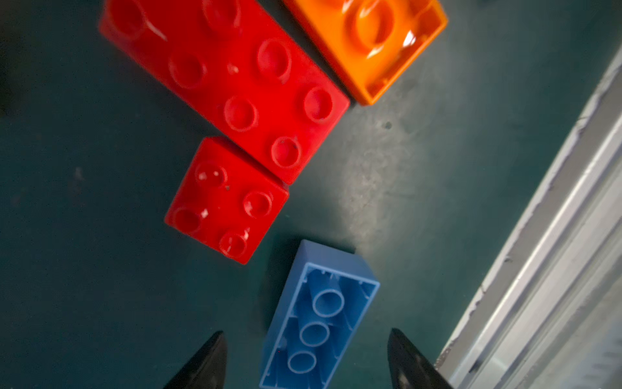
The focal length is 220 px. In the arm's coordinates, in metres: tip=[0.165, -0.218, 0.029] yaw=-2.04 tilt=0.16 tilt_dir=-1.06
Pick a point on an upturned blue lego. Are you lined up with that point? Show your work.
Upturned blue lego: pixel (320, 313)
Where the gripper would land: (307, 330)
Offset right in the image ≈ 0.004 m
Offset up in the image ≈ 0.011 m
Image right, in the arm's axes = (cos(yaw), sin(yaw)) = (cos(-2.04), sin(-2.04)) = (-0.452, -0.892)
Image up, in the arm's axes = (-sin(yaw), cos(yaw)) = (0.892, -0.452)
Move = offset right × image right + offset up × image up = 0.004 × (-0.452, -0.892) + 0.011 × (0.892, -0.452) = (0.008, -0.009) m
Goal = tip + move = (0.165, -0.218) + (0.008, -0.009) = (0.173, -0.227) m
Length of the move = √(0.008² + (-0.009)²) = 0.012 m
Lined up (within 0.02 m)? 0.012 < 0.02, so yes
